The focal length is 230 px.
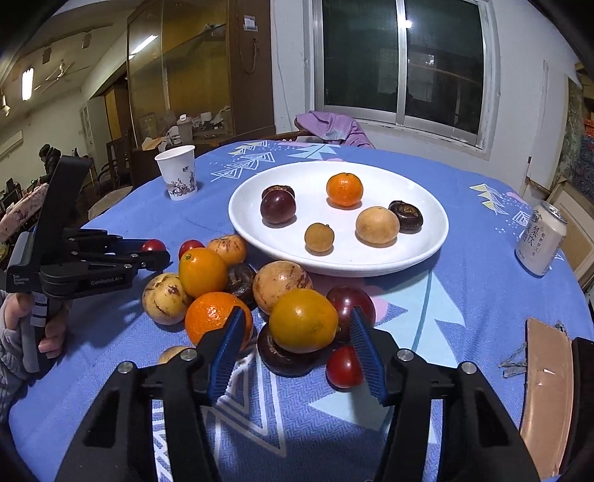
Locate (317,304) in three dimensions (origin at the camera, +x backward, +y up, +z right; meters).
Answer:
(-0.119, -0.027, 0.010)

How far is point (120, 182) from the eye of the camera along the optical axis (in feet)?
4.881

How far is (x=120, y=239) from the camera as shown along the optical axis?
19.5 centimetres

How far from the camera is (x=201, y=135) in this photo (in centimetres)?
117.6

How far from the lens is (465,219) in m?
0.284

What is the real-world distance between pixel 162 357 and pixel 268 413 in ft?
0.247

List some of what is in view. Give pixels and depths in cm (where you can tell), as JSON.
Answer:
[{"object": "white oval plate", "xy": [427, 208], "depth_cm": 25.5}, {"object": "dark plum", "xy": [277, 207], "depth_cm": 23.8}, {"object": "yellow-orange fruit", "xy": [303, 320], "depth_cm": 11.4}, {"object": "drink can", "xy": [542, 243]}, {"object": "tan wallet", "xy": [544, 393]}]

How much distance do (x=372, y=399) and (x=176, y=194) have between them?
0.393 m

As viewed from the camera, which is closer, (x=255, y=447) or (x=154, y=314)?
(x=255, y=447)

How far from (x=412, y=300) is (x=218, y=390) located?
0.561 feet

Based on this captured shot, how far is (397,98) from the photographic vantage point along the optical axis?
106.9 cm

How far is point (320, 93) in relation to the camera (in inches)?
49.32

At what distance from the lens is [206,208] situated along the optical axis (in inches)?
12.50

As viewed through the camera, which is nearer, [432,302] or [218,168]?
[432,302]

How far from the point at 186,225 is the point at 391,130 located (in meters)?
1.288

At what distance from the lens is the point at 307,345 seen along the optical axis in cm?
11.6

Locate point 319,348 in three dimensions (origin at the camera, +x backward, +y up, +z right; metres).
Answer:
(-0.120, -0.053, 0.011)

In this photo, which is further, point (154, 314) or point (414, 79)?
point (414, 79)
